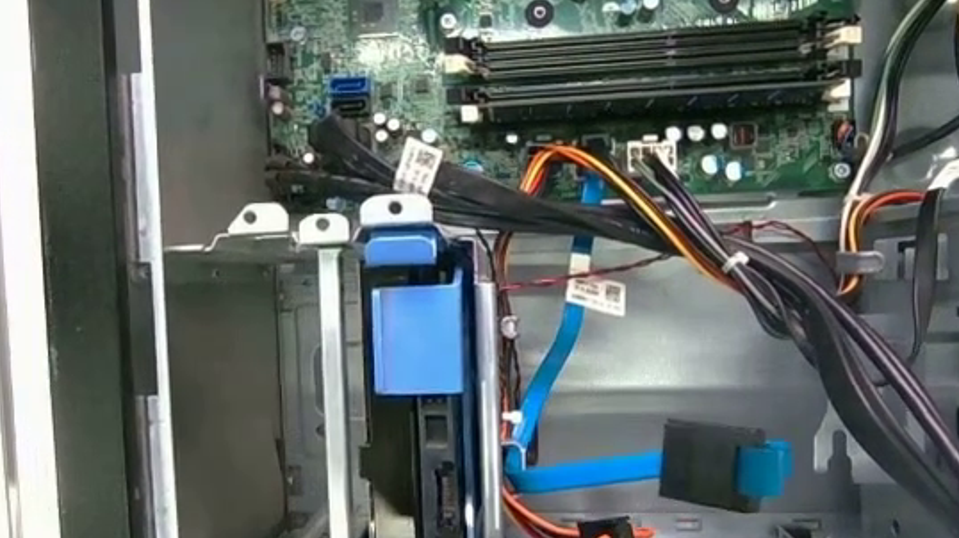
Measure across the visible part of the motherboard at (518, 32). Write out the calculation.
Real span ≈ 24.0 cm
Edges: (268, 32), (858, 32)
Apparent span = 858 - 268 = 590 px
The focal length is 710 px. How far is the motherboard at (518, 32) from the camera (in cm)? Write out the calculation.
Depth = focal length · real span / apparent span = 710 · 24.0 / 590 = 28.9 cm
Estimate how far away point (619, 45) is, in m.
0.291
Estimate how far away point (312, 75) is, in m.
0.314
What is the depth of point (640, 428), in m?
0.321
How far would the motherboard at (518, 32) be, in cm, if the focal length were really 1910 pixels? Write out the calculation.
Depth = focal length · real span / apparent span = 1910 · 24.0 / 590 = 77.7 cm
